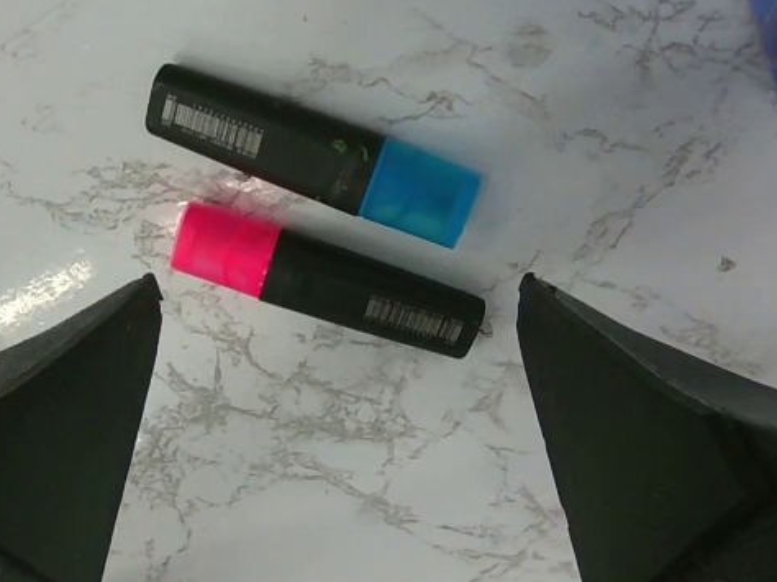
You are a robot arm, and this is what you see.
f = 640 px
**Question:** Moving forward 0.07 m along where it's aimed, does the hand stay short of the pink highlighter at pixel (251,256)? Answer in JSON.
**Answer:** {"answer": false}

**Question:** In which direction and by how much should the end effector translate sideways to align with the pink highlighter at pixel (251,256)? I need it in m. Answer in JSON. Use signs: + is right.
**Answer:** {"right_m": -0.028}

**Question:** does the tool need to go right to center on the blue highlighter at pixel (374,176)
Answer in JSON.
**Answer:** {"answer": true}

